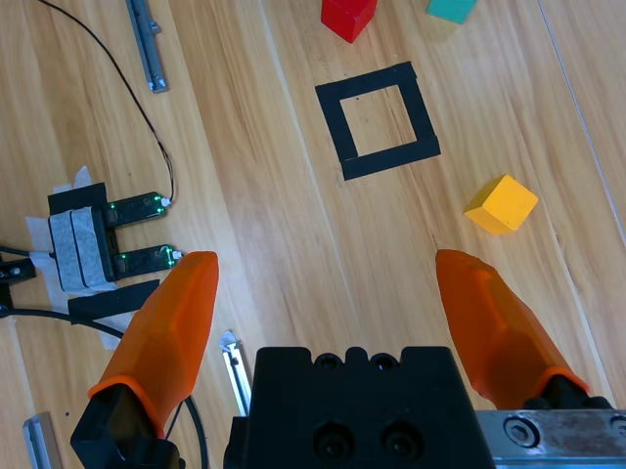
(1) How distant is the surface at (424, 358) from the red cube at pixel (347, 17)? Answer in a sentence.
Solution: The distance of the red cube at pixel (347, 17) from the surface at (424, 358) is about 0.365 m.
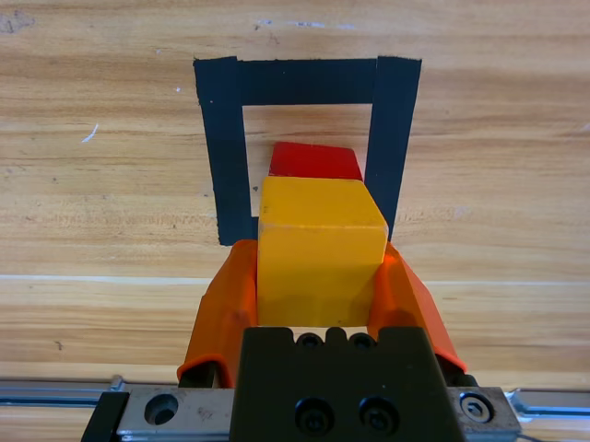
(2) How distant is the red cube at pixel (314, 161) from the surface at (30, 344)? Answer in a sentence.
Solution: The distance of the surface at (30, 344) from the red cube at pixel (314, 161) is about 0.268 m.
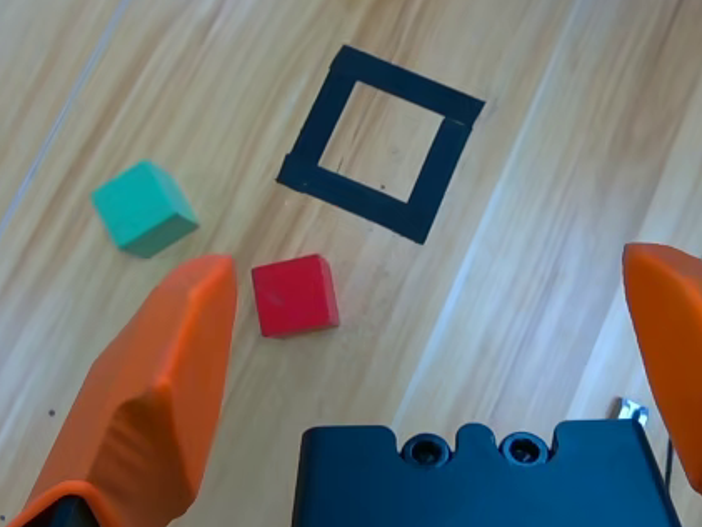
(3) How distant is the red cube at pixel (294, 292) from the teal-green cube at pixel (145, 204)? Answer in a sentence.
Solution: The distance of the teal-green cube at pixel (145, 204) from the red cube at pixel (294, 292) is about 0.103 m.
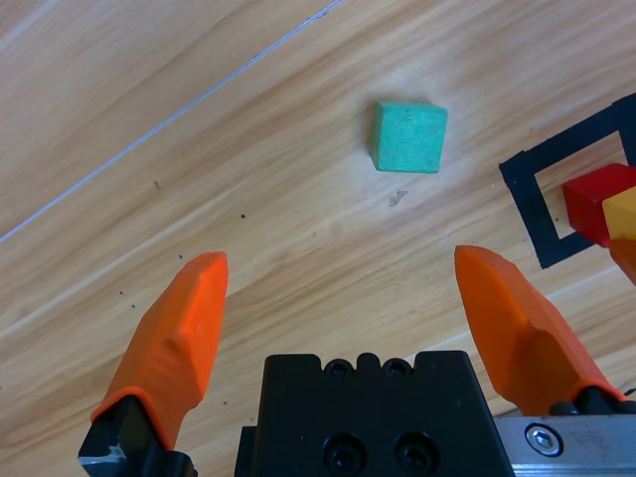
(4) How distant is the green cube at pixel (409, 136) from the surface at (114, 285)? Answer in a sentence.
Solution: The distance of the surface at (114, 285) from the green cube at pixel (409, 136) is about 0.278 m.
